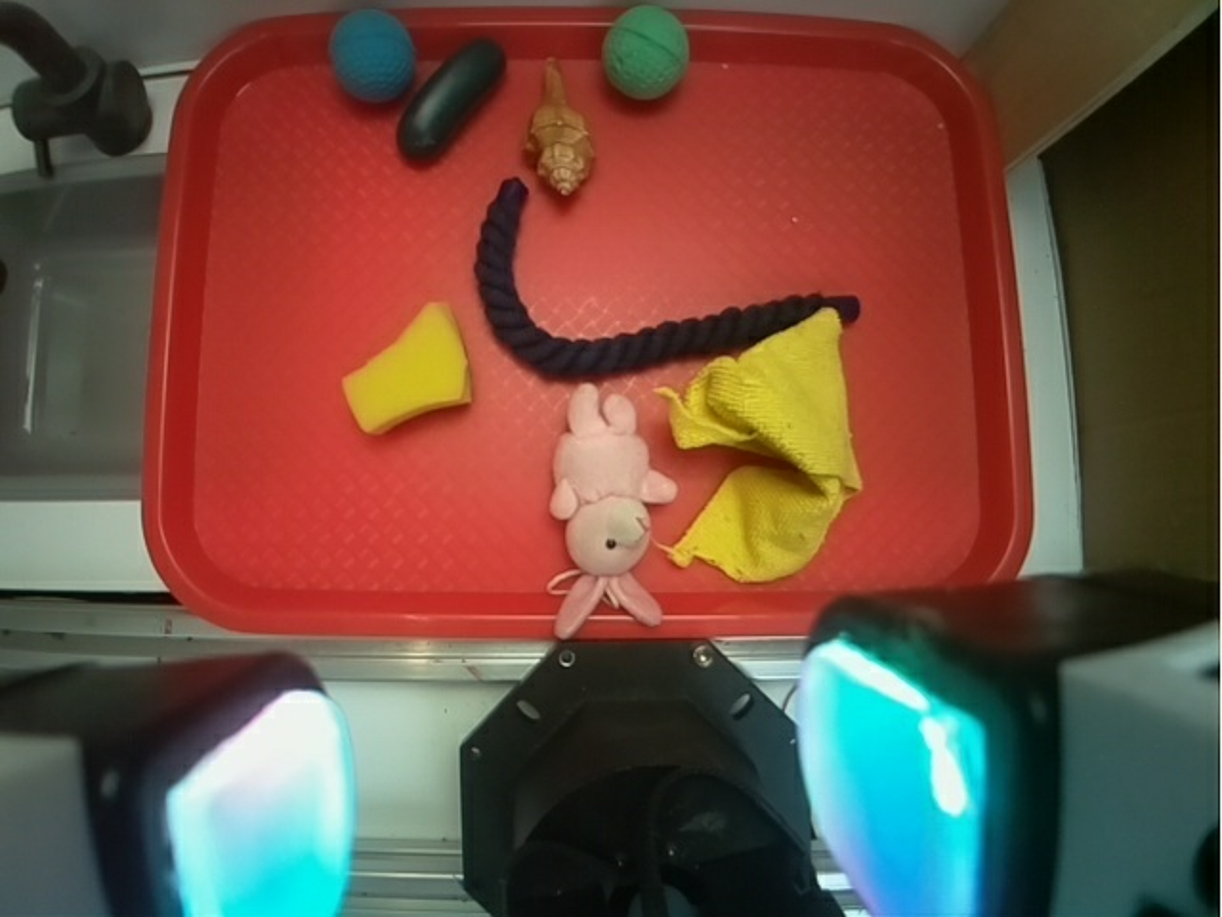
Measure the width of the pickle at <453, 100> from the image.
26 mm
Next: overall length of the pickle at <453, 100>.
70 mm
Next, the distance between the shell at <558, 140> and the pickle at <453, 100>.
56 mm
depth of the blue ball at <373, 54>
273 mm
